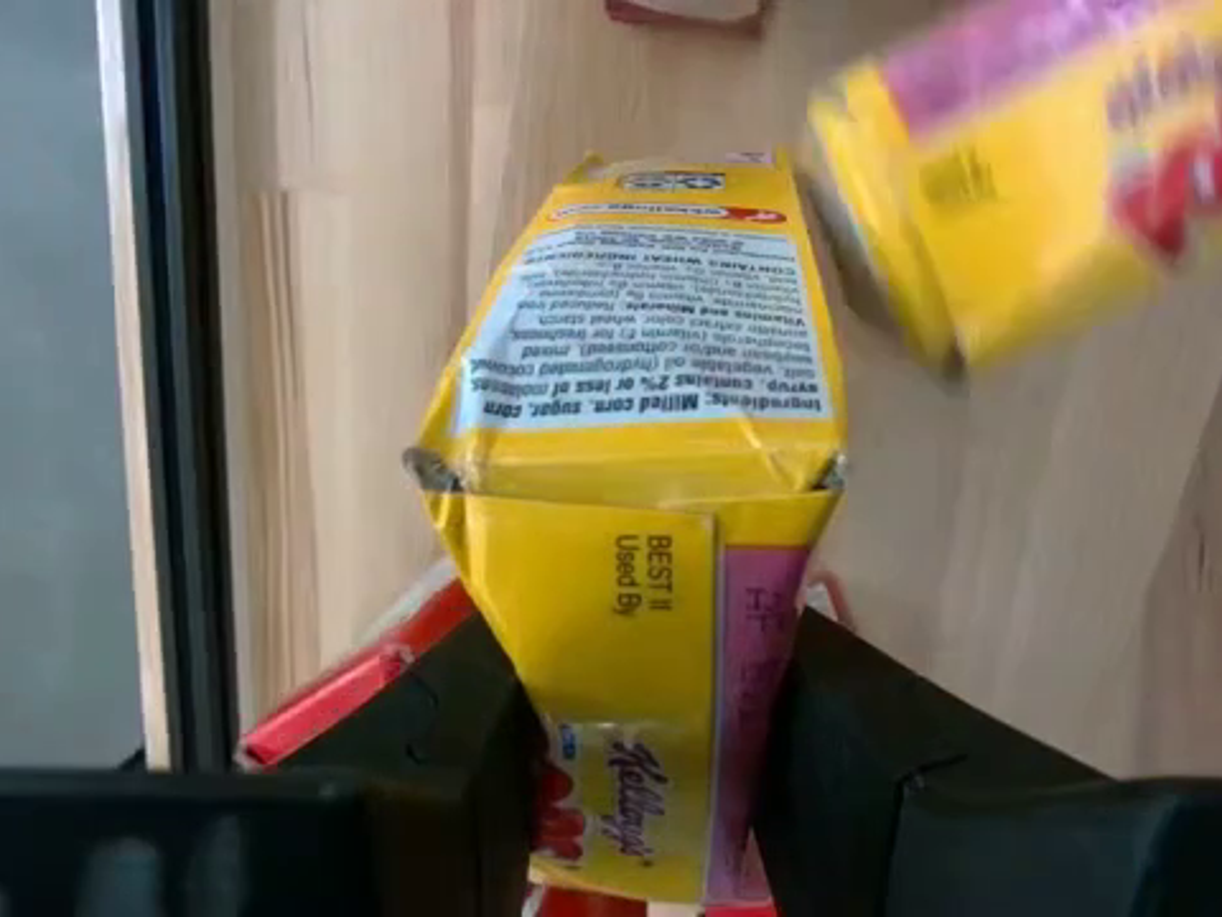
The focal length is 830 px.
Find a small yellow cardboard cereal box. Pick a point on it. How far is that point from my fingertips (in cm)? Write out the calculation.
Where the fingertips would meet: pixel (644, 610), depth ≈ 11.0 cm
Small yellow cardboard cereal box: pixel (637, 436), depth ≈ 6.8 cm
Ahead = object depth - fingertip depth = 6.8 - 11.0 = -4.2 cm
Right of the fingertips ≈ -0.4 cm
Down from the fingertips ≈ -2.1 cm
Distance = √(ahead² + right² + down²) = √((-4.2)² + (-0.4)² + (-2.1)²) = 4.7 cm
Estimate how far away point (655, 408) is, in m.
0.070
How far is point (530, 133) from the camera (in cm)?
26.5
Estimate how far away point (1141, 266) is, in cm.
9.5
